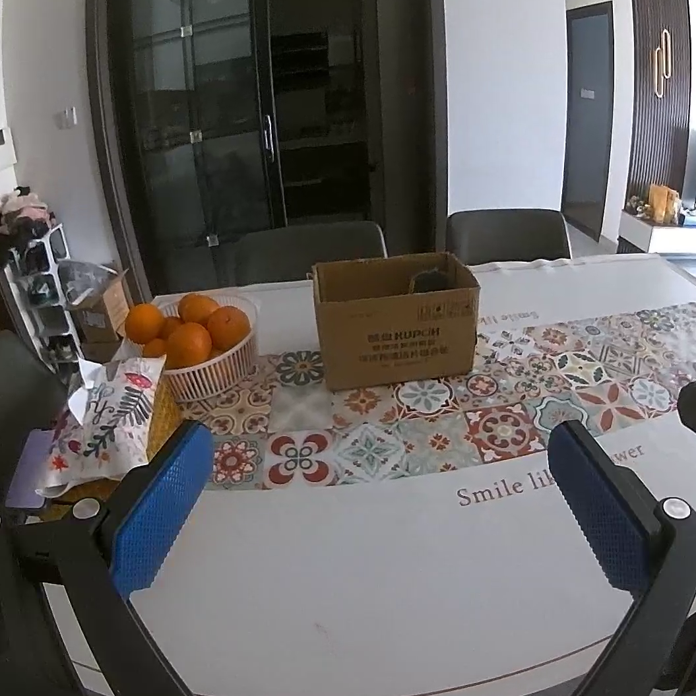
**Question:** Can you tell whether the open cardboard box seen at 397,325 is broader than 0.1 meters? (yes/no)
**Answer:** yes

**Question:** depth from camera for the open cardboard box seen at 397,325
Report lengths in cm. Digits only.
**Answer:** 56.6

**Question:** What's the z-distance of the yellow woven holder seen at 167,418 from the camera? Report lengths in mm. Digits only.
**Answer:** 500

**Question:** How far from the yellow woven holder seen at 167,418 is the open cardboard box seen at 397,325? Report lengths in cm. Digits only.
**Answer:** 35.6

